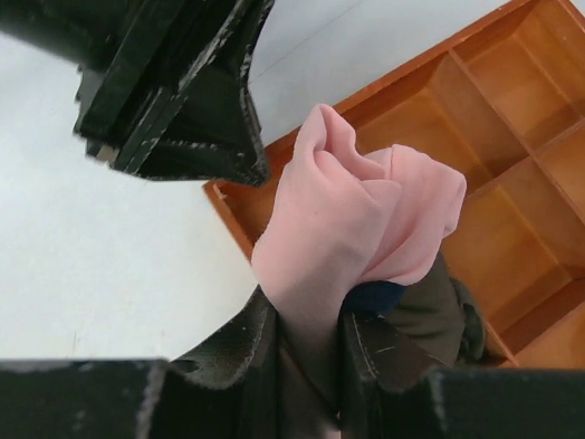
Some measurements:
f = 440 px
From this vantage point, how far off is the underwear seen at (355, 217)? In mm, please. roughly 111 mm
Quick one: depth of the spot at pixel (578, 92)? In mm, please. roughly 304 mm
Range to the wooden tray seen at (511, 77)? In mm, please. roughly 316 mm
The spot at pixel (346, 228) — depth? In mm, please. roughly 111 mm
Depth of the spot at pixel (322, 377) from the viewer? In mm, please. roughly 113 mm
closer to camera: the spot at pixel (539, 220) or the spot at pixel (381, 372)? the spot at pixel (381, 372)
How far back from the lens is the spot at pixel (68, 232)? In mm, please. roughly 299 mm
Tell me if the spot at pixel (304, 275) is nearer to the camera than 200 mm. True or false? true
